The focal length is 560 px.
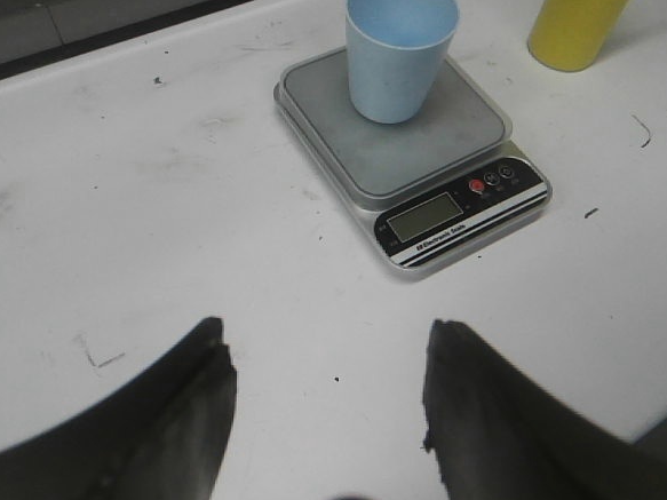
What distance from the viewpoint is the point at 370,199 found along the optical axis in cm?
39.4

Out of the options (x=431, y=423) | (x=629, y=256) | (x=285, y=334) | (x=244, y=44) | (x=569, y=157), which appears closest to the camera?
(x=431, y=423)

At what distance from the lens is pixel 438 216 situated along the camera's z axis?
0.403 m

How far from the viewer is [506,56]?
52.4 cm

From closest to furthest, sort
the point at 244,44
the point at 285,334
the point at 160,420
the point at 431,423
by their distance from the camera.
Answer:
the point at 160,420
the point at 431,423
the point at 285,334
the point at 244,44

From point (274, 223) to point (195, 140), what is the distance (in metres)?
0.103

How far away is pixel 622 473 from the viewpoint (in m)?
0.069

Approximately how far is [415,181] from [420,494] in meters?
0.204

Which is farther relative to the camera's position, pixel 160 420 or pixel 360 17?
pixel 360 17

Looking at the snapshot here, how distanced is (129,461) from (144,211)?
37.0cm

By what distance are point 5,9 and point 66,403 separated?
0.998ft

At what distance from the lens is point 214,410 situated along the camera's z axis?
0.354 ft

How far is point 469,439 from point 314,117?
0.355 meters

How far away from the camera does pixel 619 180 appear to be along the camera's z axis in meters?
0.456

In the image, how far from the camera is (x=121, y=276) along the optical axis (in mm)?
391

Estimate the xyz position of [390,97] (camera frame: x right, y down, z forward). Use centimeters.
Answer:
(4.0, -10.7, 39.2)

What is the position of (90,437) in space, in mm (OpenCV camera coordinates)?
(-31, 24, 75)

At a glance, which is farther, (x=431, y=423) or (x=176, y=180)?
(x=176, y=180)

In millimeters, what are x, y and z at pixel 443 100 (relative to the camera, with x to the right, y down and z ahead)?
(87, -119, 440)

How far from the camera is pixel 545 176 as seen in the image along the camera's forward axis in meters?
0.428

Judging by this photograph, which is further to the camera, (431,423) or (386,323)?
(386,323)

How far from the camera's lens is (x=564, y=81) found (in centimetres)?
51.1

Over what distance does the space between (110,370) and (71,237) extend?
10.7cm
